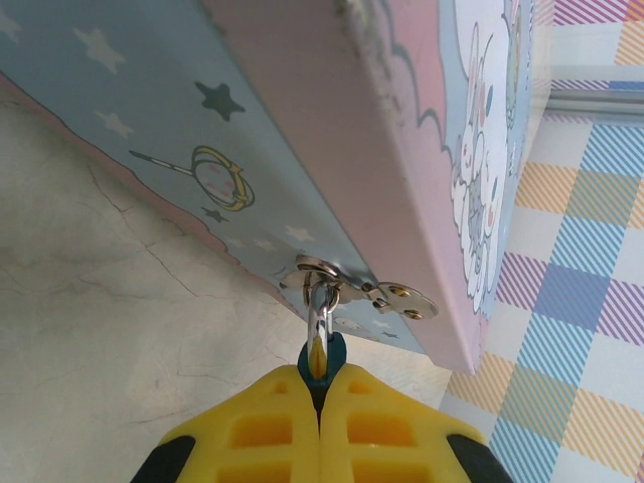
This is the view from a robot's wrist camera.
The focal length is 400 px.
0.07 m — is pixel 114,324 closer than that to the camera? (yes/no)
no
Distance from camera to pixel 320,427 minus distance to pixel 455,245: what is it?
Depth difference is -0.021 m.
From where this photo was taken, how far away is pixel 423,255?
Roughly 0.074 m from the viewpoint.
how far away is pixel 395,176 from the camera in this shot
Maybe 0.057 m.
